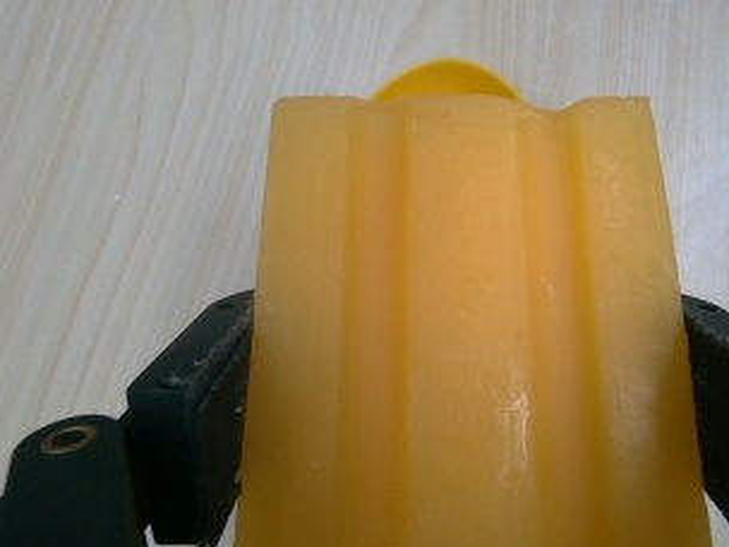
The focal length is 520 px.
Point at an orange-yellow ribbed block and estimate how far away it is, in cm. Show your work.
Position in the image: (471, 445)
Endpoints: (255, 335), (684, 335)
Apparent size = 684 - 255 = 429 px
Real size: about 6.6 cm
Distance from the camera = focal length * real size / apparent size = 520 * 6.6 / 429 = 8.0 cm
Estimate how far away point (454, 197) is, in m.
0.084
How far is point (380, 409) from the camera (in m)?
0.077
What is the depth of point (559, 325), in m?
0.080
